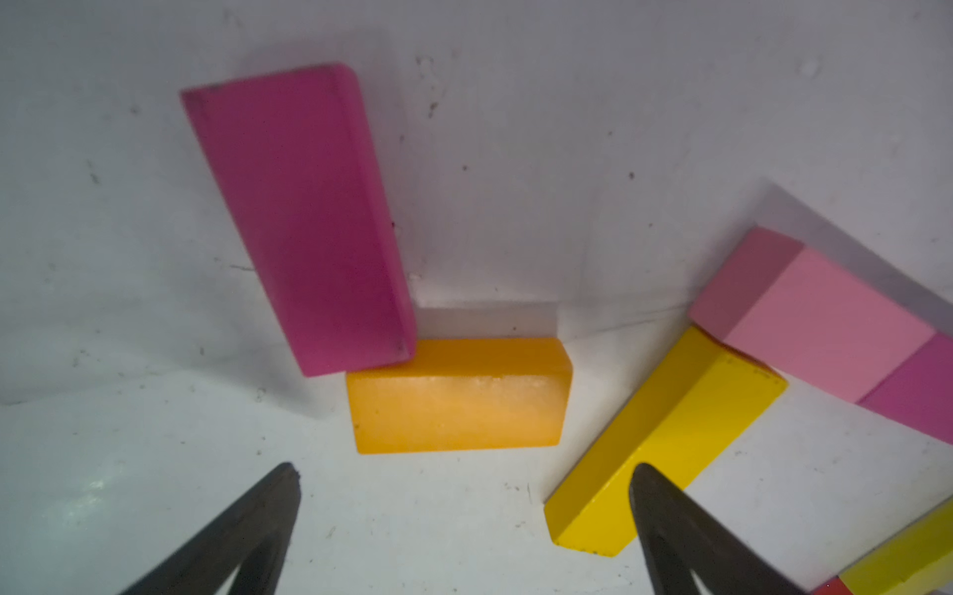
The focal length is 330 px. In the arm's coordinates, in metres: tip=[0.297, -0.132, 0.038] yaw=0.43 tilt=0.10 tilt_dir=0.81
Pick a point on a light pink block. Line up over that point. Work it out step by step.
Light pink block: pixel (826, 325)
Where the gripper would land: (466, 460)
Error right in the image ≈ 0.098 m
Error up in the image ≈ 0.040 m
Image right, in the arm's axes = (cos(yaw), sin(yaw)) = (cos(0.43), sin(0.43)) = (0.909, 0.417)
Image up, in the arm's axes = (-sin(yaw), cos(yaw)) = (-0.417, 0.909)
Move = error right × image right + error up × image up = 0.098 × (0.909, 0.417) + 0.040 × (-0.417, 0.909) = (0.072, 0.077) m
Goal = tip + move = (0.297, -0.132) + (0.072, 0.077) = (0.369, -0.055) m
Length of the move = √(0.072² + 0.077²) = 0.105 m
Already lined up (within 0.02 m)? 0.105 ≥ 0.02, so no
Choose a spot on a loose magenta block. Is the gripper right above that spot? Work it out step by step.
Loose magenta block: pixel (305, 216)
Where the gripper would land: (466, 460)
Error right in the image ≈ -0.031 m
Error up in the image ≈ 0.071 m
Image right, in the arm's axes = (cos(yaw), sin(yaw)) = (cos(0.43), sin(0.43)) = (0.909, 0.417)
Image up, in the arm's axes = (-sin(yaw), cos(yaw)) = (-0.417, 0.909)
Move = error right × image right + error up × image up = -0.031 × (0.909, 0.417) + 0.071 × (-0.417, 0.909) = (-0.058, 0.052) m
Goal = tip + move = (0.297, -0.132) + (-0.058, 0.052) = (0.239, -0.080) m
Length of the move = √((-0.058)² + 0.052²) = 0.078 m
Lined up (within 0.02 m)? 0.078 ≥ 0.02, so no
